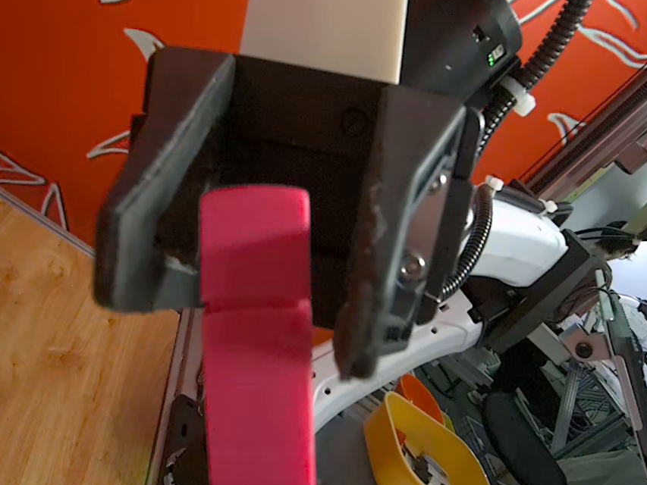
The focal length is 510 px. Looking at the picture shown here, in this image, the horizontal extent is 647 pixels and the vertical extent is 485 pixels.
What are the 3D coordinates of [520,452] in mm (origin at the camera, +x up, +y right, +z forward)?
(-625, 618, 1732)

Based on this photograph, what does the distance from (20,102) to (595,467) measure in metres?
2.58

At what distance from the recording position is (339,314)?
10.4 centimetres

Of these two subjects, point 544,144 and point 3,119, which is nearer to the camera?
point 3,119

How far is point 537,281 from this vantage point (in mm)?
477

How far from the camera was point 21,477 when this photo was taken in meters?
0.39

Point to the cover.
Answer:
(255,242)

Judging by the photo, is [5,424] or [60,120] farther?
[60,120]

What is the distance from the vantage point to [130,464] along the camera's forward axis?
474mm

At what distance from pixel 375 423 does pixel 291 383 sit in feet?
2.52

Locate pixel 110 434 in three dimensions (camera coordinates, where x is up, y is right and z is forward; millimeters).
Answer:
(-173, -207, 477)

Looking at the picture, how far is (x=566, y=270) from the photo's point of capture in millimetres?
477

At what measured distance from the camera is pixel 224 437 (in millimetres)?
80

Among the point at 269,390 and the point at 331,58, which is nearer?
the point at 269,390

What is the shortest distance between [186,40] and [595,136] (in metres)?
0.53

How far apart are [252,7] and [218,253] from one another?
105 millimetres

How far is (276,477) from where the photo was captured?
0.08 metres

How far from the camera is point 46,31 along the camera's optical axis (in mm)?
566
